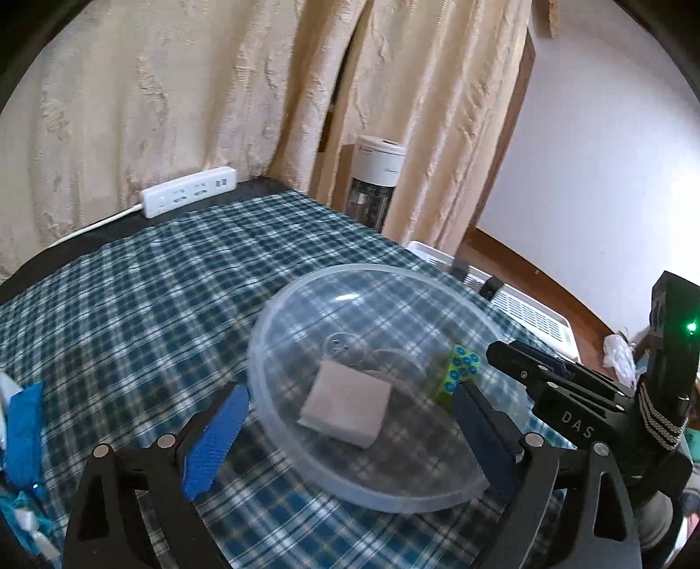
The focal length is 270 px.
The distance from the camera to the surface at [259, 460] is 5.7in.
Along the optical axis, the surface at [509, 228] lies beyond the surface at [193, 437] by 80.8in.
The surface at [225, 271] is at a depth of 10.7in.
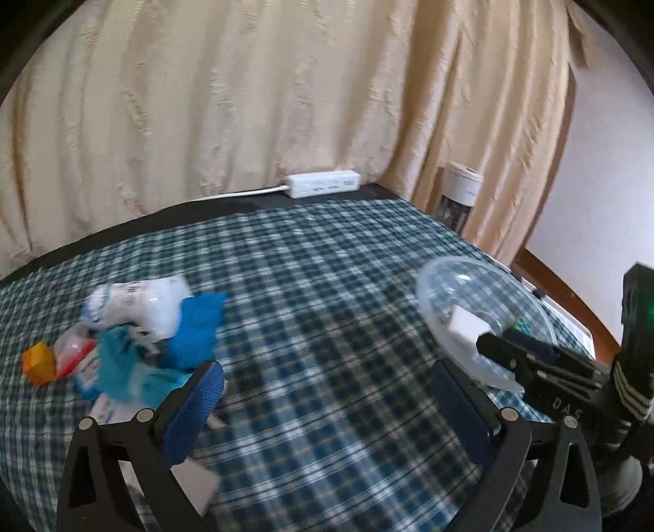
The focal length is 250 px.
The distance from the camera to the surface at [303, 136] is 18.1in.
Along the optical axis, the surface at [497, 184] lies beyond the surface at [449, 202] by 4.2in.
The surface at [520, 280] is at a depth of 22.3in.
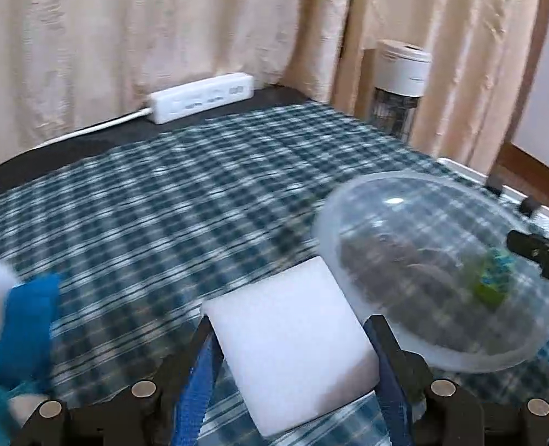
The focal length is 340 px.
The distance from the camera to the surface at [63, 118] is 16.4in.
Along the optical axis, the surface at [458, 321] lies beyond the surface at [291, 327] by 5.3in.
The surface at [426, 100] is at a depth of 34.0in.
